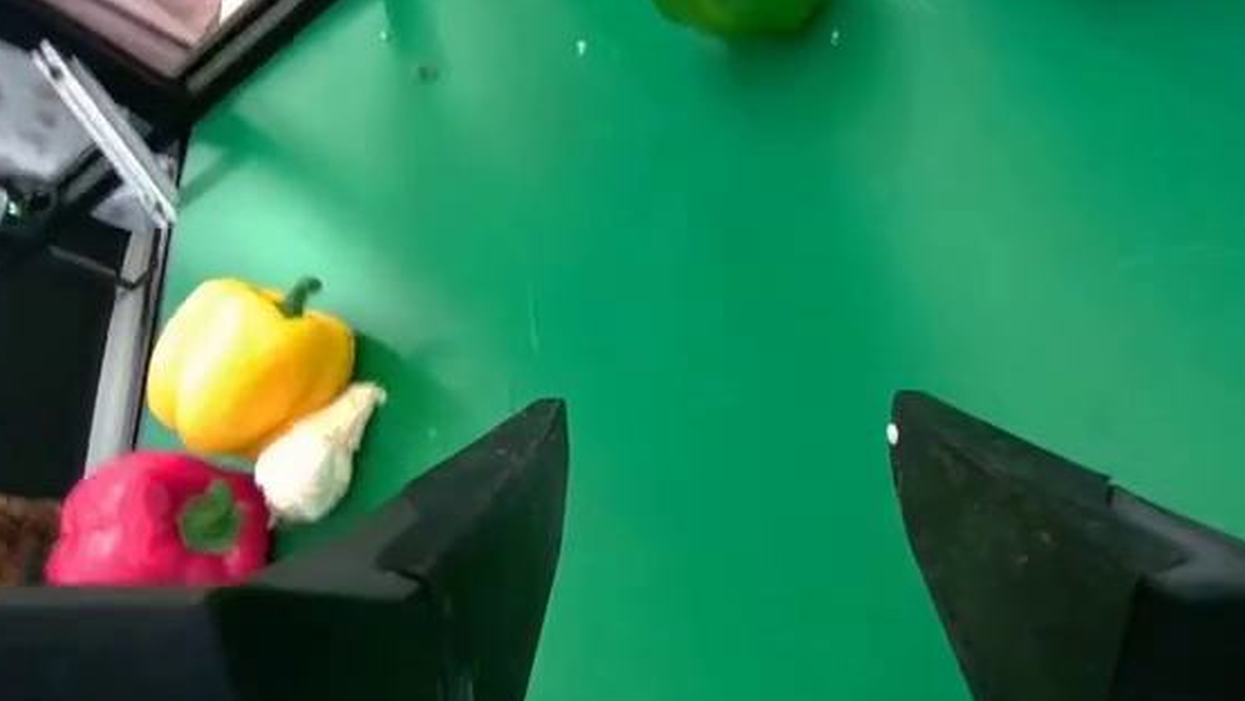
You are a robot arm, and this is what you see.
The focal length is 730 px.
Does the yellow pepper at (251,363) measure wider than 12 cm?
no

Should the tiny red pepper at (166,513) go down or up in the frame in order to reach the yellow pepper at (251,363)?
up

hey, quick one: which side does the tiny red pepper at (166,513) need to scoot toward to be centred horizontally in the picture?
right

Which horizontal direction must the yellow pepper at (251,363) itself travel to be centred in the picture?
right

